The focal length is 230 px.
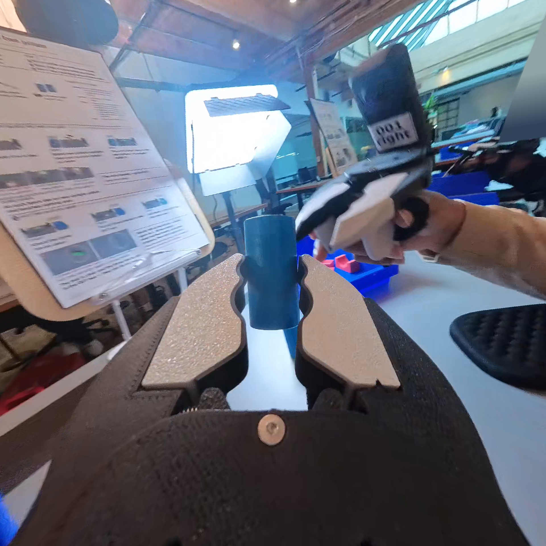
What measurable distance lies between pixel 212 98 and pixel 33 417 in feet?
2.16

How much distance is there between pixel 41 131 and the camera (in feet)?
1.20

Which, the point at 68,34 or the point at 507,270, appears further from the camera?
the point at 68,34

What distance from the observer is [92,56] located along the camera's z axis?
45.3cm

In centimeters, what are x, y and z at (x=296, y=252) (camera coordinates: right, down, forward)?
(1.3, -1.2, 12.9)

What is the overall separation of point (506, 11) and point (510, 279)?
769.7 cm

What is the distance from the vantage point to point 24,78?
36.7 centimetres

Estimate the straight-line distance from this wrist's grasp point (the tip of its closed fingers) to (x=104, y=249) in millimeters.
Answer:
374

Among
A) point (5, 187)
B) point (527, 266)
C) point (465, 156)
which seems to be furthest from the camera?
point (465, 156)

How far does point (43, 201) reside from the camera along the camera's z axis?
0.34m

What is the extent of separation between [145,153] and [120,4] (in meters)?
3.92

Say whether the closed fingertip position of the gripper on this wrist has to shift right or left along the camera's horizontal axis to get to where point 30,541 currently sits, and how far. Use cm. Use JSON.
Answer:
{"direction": "left", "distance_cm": 4.1}

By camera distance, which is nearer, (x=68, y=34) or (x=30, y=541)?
(x=30, y=541)

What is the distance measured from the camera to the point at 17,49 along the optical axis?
0.37 m

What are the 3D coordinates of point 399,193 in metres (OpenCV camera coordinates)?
(0.090, -0.057, 0.164)

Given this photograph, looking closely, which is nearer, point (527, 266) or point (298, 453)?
point (298, 453)

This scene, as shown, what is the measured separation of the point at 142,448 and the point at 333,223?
0.708 ft

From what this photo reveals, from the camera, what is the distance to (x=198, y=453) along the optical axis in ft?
0.15

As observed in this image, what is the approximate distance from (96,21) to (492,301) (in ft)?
6.42

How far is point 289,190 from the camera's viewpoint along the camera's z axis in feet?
11.64

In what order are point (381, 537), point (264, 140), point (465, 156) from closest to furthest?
point (381, 537) → point (264, 140) → point (465, 156)

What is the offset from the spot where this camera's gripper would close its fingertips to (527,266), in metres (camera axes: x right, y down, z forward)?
(0.277, 0.001, 0.104)

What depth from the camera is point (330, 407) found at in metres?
0.06

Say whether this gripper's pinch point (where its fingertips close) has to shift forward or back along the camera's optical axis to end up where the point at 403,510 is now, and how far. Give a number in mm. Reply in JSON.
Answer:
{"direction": "back", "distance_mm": 105}

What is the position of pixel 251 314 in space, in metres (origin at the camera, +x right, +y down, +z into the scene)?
(-0.012, 0.024, 0.130)

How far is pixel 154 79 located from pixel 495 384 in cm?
544.8

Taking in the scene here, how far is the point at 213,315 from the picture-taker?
8.5cm
